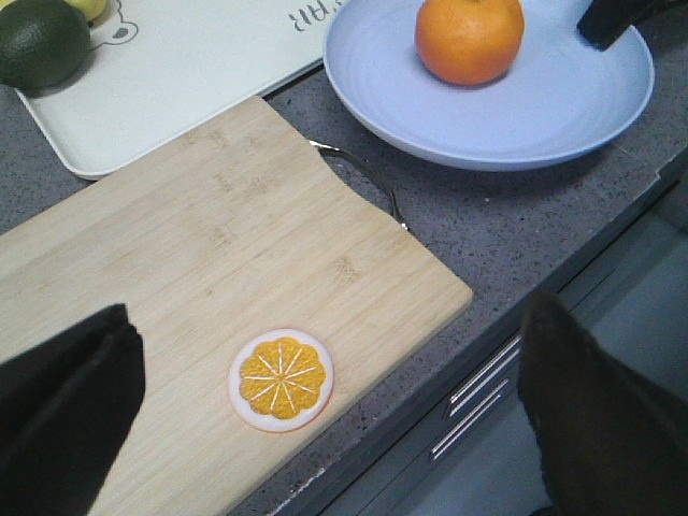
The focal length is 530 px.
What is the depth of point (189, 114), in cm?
43.4
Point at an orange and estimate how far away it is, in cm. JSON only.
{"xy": [467, 38], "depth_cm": 37.1}
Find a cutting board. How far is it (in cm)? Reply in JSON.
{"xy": [228, 237], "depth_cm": 34.9}
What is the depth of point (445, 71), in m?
0.392
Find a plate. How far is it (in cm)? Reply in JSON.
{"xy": [567, 96], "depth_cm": 39.1}
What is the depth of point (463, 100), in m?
0.402
